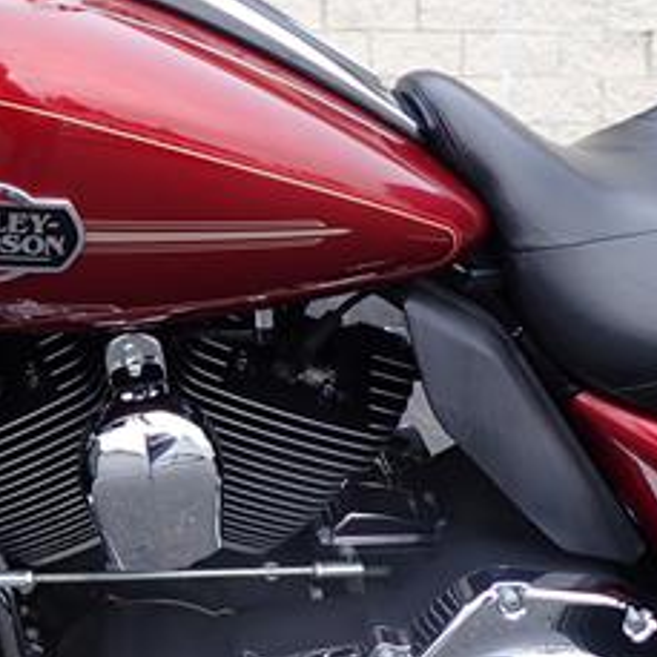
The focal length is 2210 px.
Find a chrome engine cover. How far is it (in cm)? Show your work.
Location: (150, 469)
Edge pixels: (130, 334), (167, 569)
Apparent size = sqrt((167 - 130)^2 + (569 - 334)^2) = 238 px
Actual size ≈ 18.0 cm
Distance = focal length * actual size / apparent size = 2210 * 18.0 / 238 = 167.1 cm
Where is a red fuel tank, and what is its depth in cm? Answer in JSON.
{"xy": [98, 164], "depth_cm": 159.1}
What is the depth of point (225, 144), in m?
1.598
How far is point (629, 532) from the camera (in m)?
1.685
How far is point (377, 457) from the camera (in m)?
1.770
